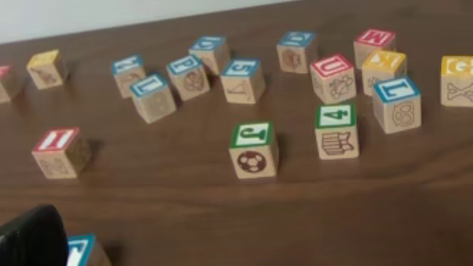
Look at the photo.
Operator: Looking at the image, is the yellow-faced cube near [460, 68] situated on the gripper's left or right?
Robot: Right.
Operator: Looking at the image, is the green-faced cube near [335, 117] situated on the gripper's left or right?
Robot: Right.
Operator: What is the projected distance from the fingertips to the yellow-faced cube near [460, 68] along the approach direction?
Robot: 27.8 centimetres.
Operator: what's the forward distance to the green-faced cube near [335, 117] from the fingertips along the gripper's axis
Robot: 23.2 centimetres.
